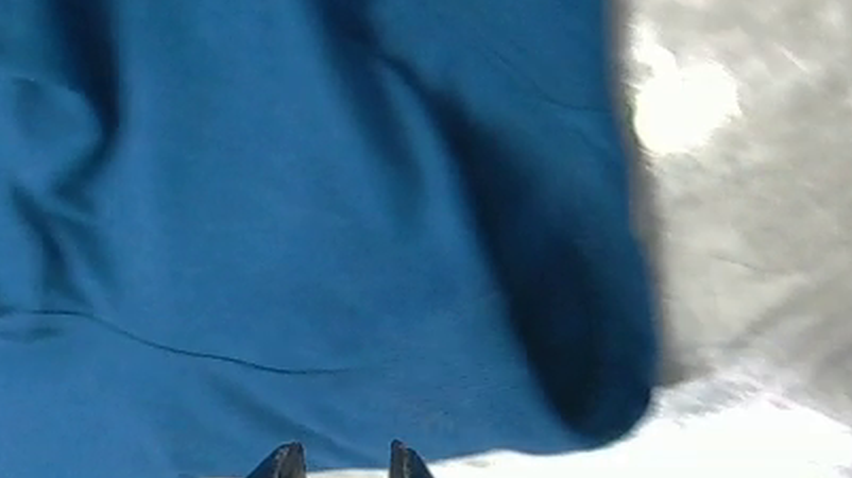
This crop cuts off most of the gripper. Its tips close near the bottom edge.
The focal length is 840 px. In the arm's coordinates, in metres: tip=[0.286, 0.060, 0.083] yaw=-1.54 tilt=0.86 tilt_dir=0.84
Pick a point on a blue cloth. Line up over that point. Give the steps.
Blue cloth: pixel (109, 175)
Going straight down, the gripper lands at: (542, 365)
Error right in the picture: about -0.163 m
Error up in the picture: about 0.034 m
Picture right, in the arm's axes = (cos(yaw), sin(yaw)) = (cos(-1.54), sin(-1.54)) = (0.031, -1.000)
Picture up, in the arm's axes = (-sin(yaw), cos(yaw)) = (1.000, 0.031)
Move = error right * picture right + error up * picture up = -0.163 * (0.031, -1.000) + 0.034 * (1.000, 0.031) = (0.029, 0.164) m
Target = tip + move = (0.286, 0.060) + (0.029, 0.164) = (0.315, 0.224) m
Length of the move = sqrt(0.029^2 + 0.164^2) = 0.167 m
Lined up before the move (within 0.02 m)? 0.167 >= 0.02, so no
